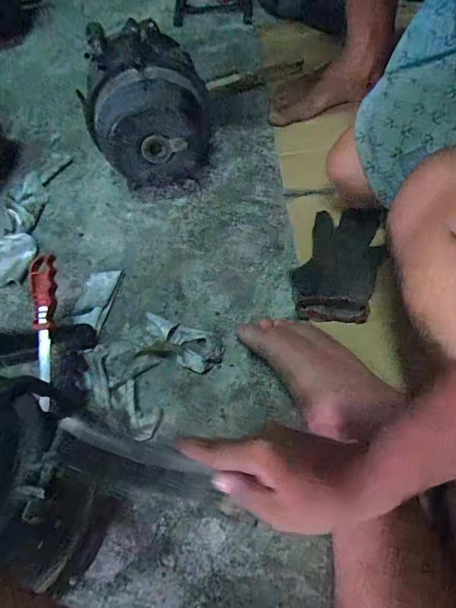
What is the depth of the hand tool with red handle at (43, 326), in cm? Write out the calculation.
Endpoints: (39, 255), (49, 409)
Real size ~ 18.4 cm
Size in the image = sqrt((49 - 39)**2 + (409 - 255)**2) = 154 px
Focal length ~ 420 px
Distance = focal length * real size / size in the image = 420 * 18.4 / 154 = 50.2 cm
